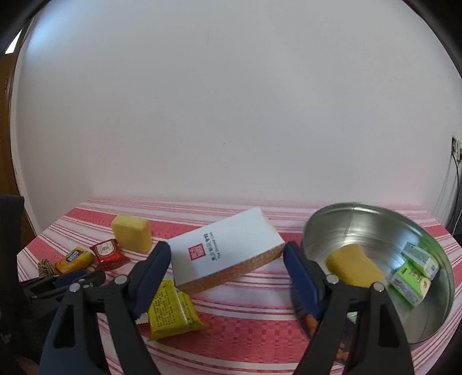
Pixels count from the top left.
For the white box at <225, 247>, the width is 4.0cm.
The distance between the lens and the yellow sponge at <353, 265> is 14.8cm.
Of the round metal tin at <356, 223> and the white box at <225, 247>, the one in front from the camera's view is the white box.
